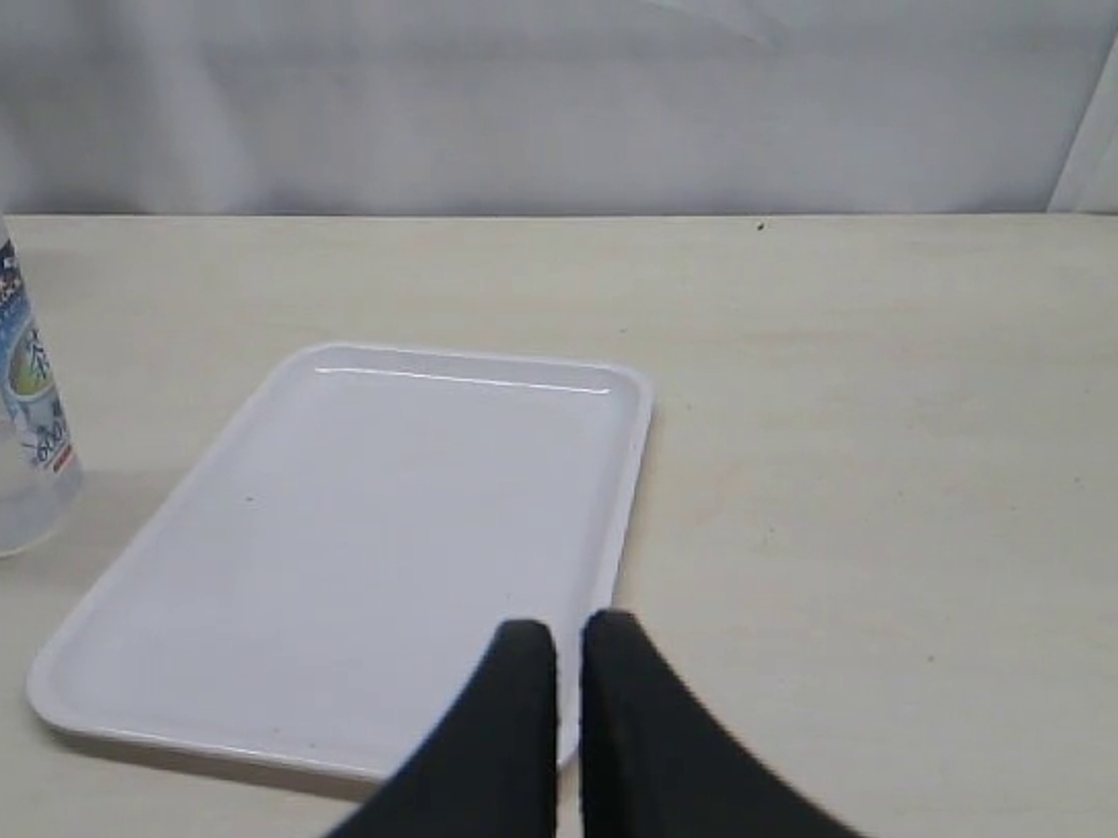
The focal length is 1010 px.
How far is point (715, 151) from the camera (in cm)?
68.8
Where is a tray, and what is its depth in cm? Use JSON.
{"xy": [394, 503], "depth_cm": 44.7}
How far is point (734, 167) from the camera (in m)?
0.69
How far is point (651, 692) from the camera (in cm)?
9.4
